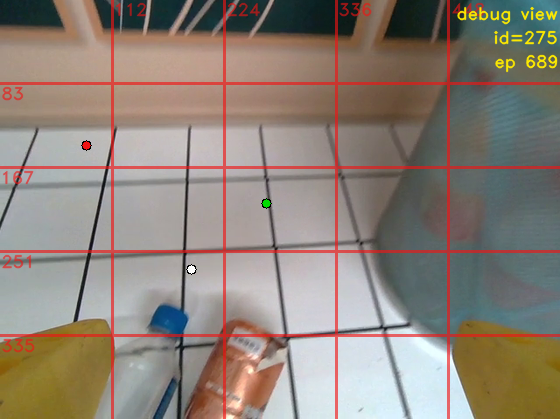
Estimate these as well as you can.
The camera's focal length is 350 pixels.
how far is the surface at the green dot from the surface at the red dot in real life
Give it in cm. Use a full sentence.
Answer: Going straight from the surface at the red dot to the surface at the green dot covers 25.1cm.
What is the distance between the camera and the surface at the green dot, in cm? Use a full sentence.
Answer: From the look of it, the surface at the green dot is 42.4cm from the camera.
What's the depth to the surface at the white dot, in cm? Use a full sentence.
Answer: In this image, the depth of the surface at the white dot is roughly 36.7cm.
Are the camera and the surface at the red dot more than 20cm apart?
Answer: yep
